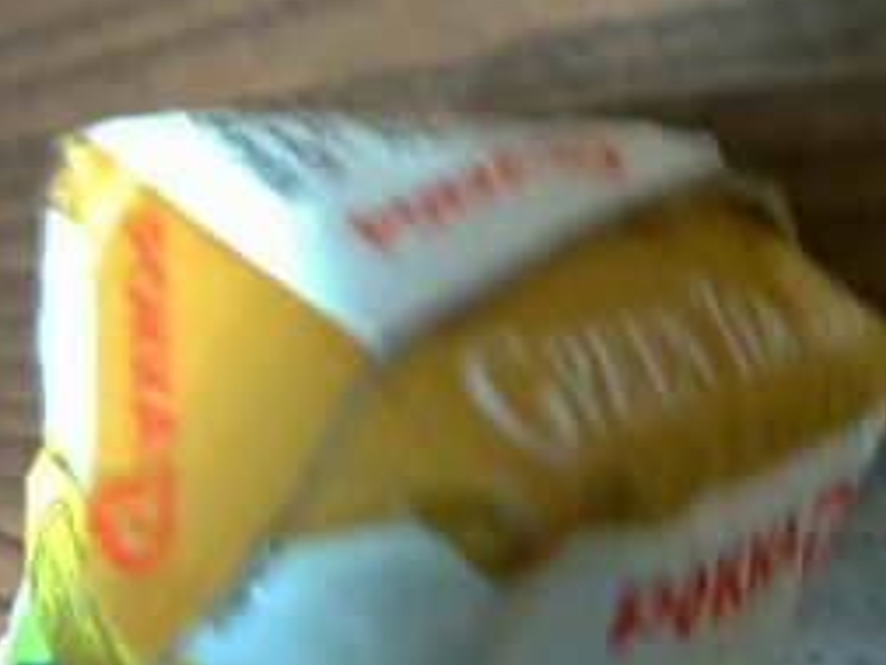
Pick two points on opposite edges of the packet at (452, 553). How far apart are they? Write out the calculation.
Real size ≈ 5.4 cm
Edges: (32, 542), (820, 563)
Apparent size = √((820 - 32)² + (563 - 542)²) = 788 px
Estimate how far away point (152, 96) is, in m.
0.12
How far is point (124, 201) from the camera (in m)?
0.07
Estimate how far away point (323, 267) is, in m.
0.06
